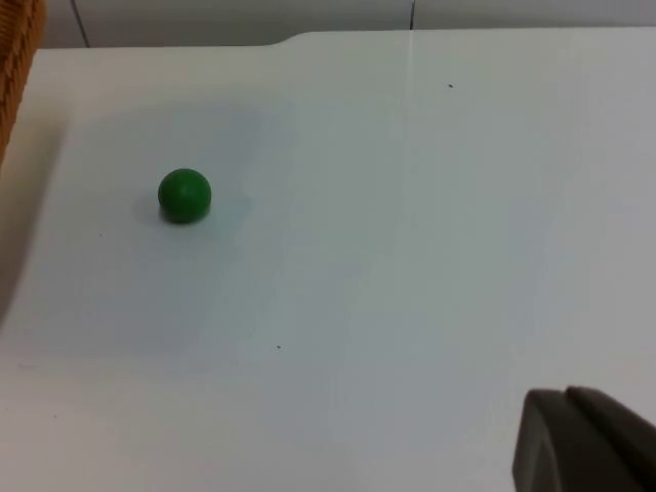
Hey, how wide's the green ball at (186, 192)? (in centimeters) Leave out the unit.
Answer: 4.3
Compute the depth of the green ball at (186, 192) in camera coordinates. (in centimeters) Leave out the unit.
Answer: 51.9
